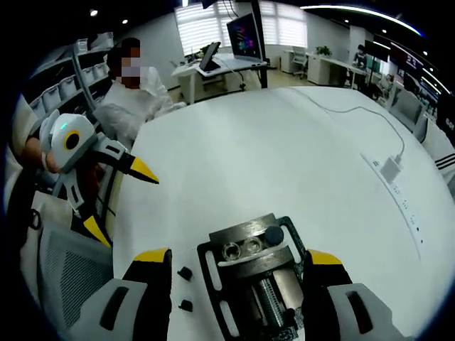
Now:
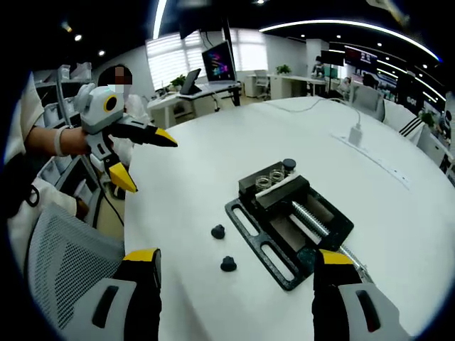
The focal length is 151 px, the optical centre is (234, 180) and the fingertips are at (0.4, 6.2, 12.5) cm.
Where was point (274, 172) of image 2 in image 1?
[252, 238]
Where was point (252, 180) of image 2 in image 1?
[222, 239]
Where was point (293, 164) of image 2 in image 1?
[278, 238]
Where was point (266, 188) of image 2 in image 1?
[233, 260]
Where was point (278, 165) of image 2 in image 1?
[266, 221]
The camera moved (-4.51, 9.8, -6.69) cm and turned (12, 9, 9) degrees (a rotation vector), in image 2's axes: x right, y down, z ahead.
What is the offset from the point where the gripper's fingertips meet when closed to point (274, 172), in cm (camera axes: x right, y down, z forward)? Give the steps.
Match in image 1: (252, 238)
Lens distortion: small
Corrected for the turn = (252, 238) rotated by (-12, -9, -9) degrees = (241, 275)
Shift in y = 275 − 172 = 103 px
Pixels from centre = 275 − 180 = 95 px
Depth = (focal length × move down − pixels from centre × move ahead) ÷ shift = (151 × 9.8 − 95 × (-6.69)) ÷ 103 = (1479.8 − (-635.55)) ÷ 103 = 2115.35 ÷ 103 = 20.5 cm
Right of the camera ≈ 5.7 cm
Down from the camera ≈ -1.1 cm
From the fingertips = (right, down, depth) − fingertips = (5.7, -1.1, 20.5) − (0.4, 6.2, 12.5) = (5.3, -7.3, 8.0) cm
Between the fingers? no
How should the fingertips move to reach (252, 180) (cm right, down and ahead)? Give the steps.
Match in image 1: (222, 239)
Lens distortion: small
Corrected for the turn = (222, 239) rotated by (-12, -9, -9) degrees = (208, 285)
Shift in y = 285 − 180 = 105 px
Pixels from centre = 285 − 180 = 105 px
Depth = (focal length × move down − pixels from centre × move ahead) ÷ shift = (151 × 9.8 − 105 × (-6.69)) ÷ 105 = (1479.8 − (-702.45)) ÷ 105 = 2182.25 ÷ 105 = 20.8 cm
Right of the camera = (x − centre x) × depth ÷ focal length = (252 − 234) × 20.8 ÷ 151 = 2.5 cm
Down from the camera = (y − centre y) × depth ÷ focal length = (180 − 180) × 20.8 ÷ 151 = 0.0 cm
From the fingertips = (right, down, depth) − fingertips = (2.5, 0.0, 20.8) − (0.4, 6.2, 12.5) = (2.1, -6.2, 8.3) cm
Between the fingers? no
